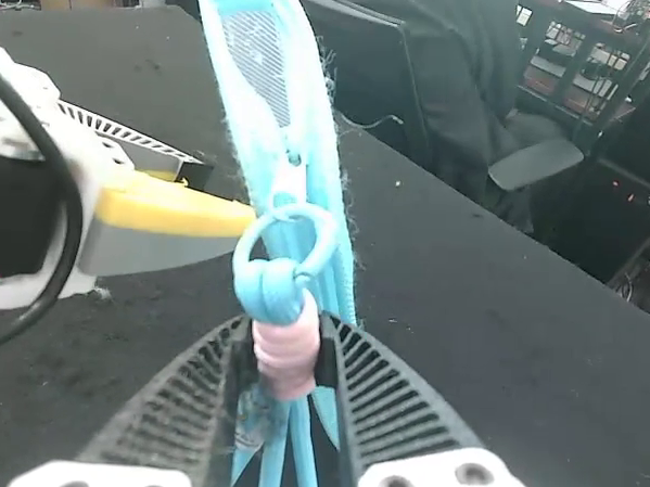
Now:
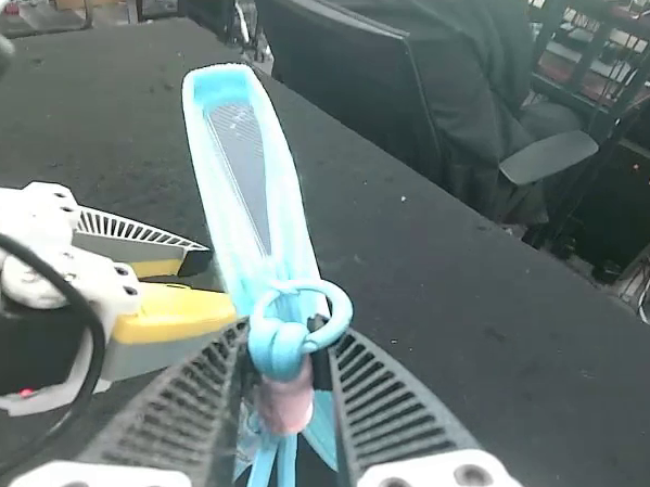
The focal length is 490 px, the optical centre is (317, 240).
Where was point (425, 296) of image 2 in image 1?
[424, 279]
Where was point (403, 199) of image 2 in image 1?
[397, 184]
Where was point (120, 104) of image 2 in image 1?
[105, 79]
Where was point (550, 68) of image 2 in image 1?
[535, 81]
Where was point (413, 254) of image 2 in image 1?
[411, 238]
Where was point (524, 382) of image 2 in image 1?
[529, 368]
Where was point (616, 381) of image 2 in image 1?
[622, 369]
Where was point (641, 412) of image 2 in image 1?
[649, 401]
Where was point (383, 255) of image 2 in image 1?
[380, 238]
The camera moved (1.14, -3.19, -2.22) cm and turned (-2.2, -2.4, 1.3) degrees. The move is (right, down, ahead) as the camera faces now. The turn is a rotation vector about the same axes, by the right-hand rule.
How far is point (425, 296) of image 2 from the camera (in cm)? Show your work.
Match in image 1: (424, 279)
Lens distortion: small
With the camera's turn undone = (424, 279) rotated by (2.2, 2.4, -1.3) degrees = (446, 258)
Disparity in y = 258 - 296 = -38 px
Pixels from centre = 258 - 240 = 18 px
Depth = (focal length * move down - pixels from centre * move ahead) / disparity = (490 * (-3.19) - 18 * (-2.22)) / (-38) = (-1563.1 - (-39.96)) / (-38) = -1523.14 / (-38) = 40.1 cm
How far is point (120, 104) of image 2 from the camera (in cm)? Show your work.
Match in image 1: (105, 79)
Lens distortion: small
With the camera's turn undone = (105, 79) rotated by (2.2, 2.4, -1.3) degrees = (123, 65)
Disparity in y = 65 - 104 = -39 px
Pixels from centre = 65 - 240 = -175 px
Depth = (focal length * move down - pixels from centre * move ahead) / disparity = (490 * (-3.19) - (-175) * (-2.22)) / (-39) = (-1563.1 - 388.5) / (-39) = -1951.6 / (-39) = 50.0 cm
